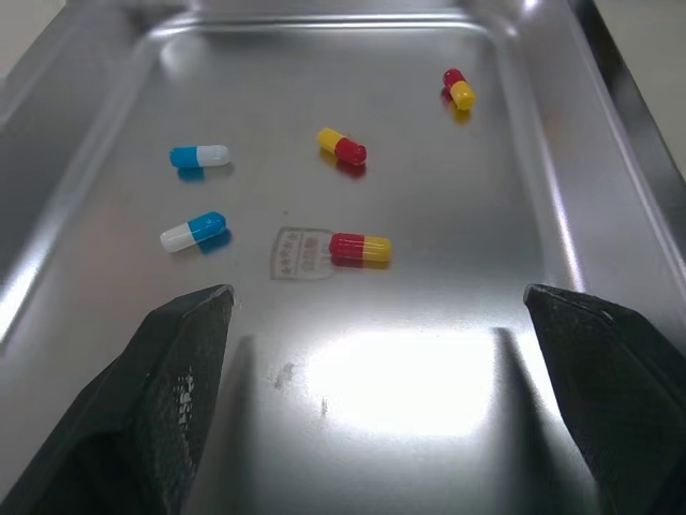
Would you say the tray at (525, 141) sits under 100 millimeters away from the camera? no
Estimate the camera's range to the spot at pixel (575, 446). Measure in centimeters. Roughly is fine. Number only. 10
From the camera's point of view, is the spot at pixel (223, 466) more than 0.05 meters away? yes
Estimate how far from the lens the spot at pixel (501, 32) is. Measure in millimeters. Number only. 187
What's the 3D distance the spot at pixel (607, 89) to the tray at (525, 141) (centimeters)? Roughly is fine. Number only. 3
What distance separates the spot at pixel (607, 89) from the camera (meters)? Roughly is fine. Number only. 0.13
